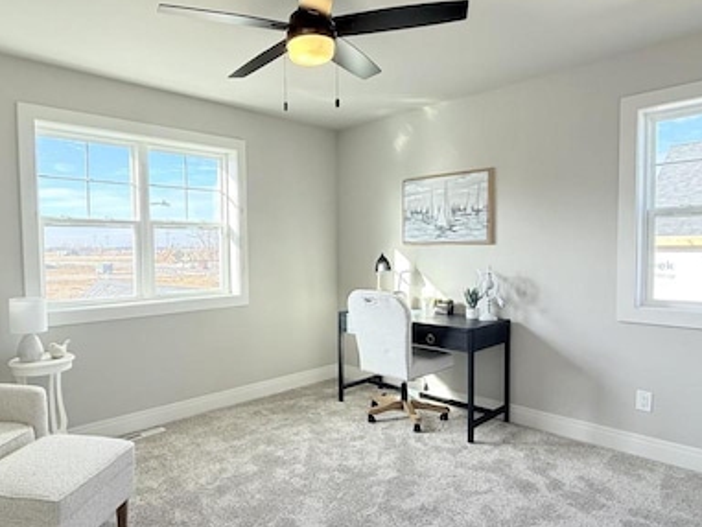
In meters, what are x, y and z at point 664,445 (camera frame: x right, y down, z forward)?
(1.78, 1.05, 3.19)

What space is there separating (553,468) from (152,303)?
9.04 ft

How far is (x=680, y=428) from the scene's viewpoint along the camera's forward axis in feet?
10.3

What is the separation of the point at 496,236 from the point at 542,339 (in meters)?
0.79

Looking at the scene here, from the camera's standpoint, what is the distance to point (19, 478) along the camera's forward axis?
1.78 m

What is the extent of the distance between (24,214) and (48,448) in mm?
1532

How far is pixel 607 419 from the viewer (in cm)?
340

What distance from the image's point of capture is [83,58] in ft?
9.45

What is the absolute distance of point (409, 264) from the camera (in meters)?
4.41

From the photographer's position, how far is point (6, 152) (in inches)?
111

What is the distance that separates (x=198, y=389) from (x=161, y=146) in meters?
1.86

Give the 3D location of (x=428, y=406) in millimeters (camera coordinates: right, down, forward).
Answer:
(542, 1055, 3856)

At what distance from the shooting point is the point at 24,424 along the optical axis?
230 cm

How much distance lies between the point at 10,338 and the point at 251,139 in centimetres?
232

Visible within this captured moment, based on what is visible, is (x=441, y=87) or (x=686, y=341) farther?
(x=441, y=87)

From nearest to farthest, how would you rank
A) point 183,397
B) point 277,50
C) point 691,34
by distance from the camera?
point 277,50 → point 691,34 → point 183,397

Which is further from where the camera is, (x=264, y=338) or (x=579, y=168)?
(x=264, y=338)

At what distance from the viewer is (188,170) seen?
12.7 feet

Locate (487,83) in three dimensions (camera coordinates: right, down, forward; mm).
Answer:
(917, -1246, 3713)

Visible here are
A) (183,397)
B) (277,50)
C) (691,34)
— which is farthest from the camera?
(183,397)

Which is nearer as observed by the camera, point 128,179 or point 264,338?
point 128,179

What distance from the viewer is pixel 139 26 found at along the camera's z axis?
2502mm

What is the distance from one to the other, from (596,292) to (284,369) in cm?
251
